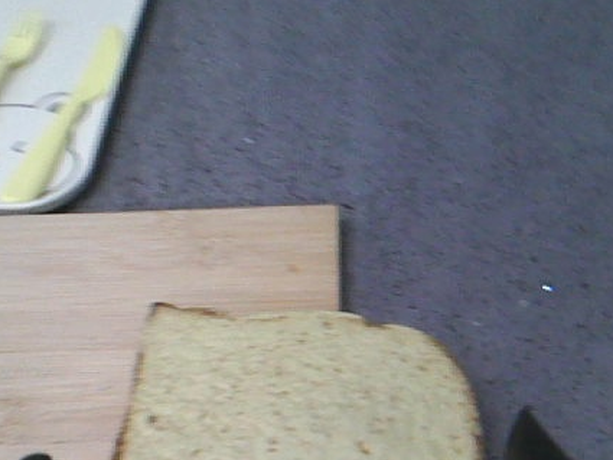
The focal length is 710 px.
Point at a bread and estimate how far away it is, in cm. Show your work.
Location: (299, 450)
Edge pixels: (117, 443), (482, 458)
Span in the image = sqrt((482 - 117)^2 + (458 - 443)^2) = 365 px
Physical span ≈ 14.0 cm
Depth = focal length * physical span / span in the image = 710 * 14.0 / 365 = 27.2 cm
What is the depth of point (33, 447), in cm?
30.2
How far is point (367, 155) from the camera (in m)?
0.410
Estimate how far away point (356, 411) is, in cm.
28.1
